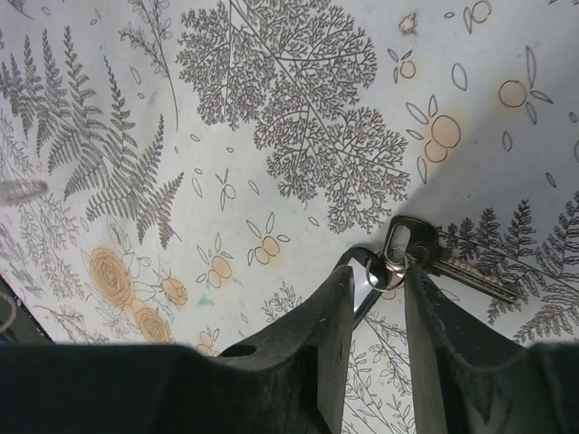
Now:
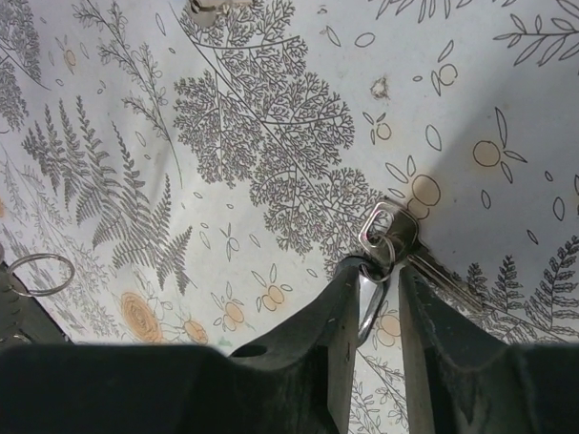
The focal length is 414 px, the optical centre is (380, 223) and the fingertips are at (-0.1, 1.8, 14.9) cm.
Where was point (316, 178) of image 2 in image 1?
[329, 119]
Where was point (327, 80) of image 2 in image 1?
[353, 15]
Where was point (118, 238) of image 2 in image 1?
[96, 187]
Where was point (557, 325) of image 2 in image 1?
[567, 272]
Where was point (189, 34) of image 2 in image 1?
out of view
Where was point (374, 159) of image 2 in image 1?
[394, 99]
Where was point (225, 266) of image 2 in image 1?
[217, 216]
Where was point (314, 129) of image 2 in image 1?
[333, 66]
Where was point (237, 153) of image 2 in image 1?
[244, 91]
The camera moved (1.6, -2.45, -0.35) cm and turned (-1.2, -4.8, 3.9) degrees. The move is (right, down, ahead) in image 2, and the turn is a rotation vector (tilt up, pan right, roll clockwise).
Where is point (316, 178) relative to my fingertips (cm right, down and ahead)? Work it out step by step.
Same point in image 1: (329, 119)
Lens distortion: small
Corrected for the turn = (329, 119) rotated by (1.2, 4.8, -3.9) degrees = (357, 113)
Parallax in y = 113 − 178 = -65 px
Pixels from centre = 113 − 223 = -110 px
Depth = (focal length × move down − pixels from centre × move ahead) / parallax = (414 × (-2.45) − (-110) × (-0.35)) / (-65) = (-1014.3 − 38.5) / (-65) = -1052.8 / (-65) = 16.2 cm
Right of the camera = (x − centre x) × depth / focal length = (316 − 380) × 16.2 / 414 = -2.5 cm
Down from the camera = (y − centre y) × depth / focal length = (178 − 223) × 16.2 / 414 = -1.8 cm
From the fingertips = (right, down, depth) − fingertips = (-2.5, -1.8, 16.2) − (-0.1, 1.8, 14.9) = (-2.4, -3.6, 1.3) cm
Between the fingers? no
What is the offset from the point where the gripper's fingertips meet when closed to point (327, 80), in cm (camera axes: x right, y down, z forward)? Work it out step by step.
Same point in image 1: (353, 15)
Lens distortion: small
Corrected for the turn = (353, 15) rotated by (1.2, 4.8, -3.9) degrees = (373, 6)
Parallax in y = 6 − 80 = -74 px
Pixels from centre = 6 − 223 = -217 px
Depth = (focal length × move down − pixels from centre × move ahead) / parallax = (414 × (-2.45) − (-217) × (-0.35)) / (-74) = (-1014.3 − 75.95) / (-74) = -1090.25 / (-74) = 14.7 cm
Right of the camera = (x − centre x) × depth / focal length = (327 − 380) × 14.7 / 414 = -1.9 cm
Down from the camera = (y − centre y) × depth / focal length = (80 − 223) × 14.7 / 414 = -5.1 cm
From the fingertips = (right, down, depth) − fingertips = (-1.9, -5.1, 14.7) − (-0.1, 1.8, 14.9) = (-1.8, -6.9, -0.2) cm
Between the fingers? no
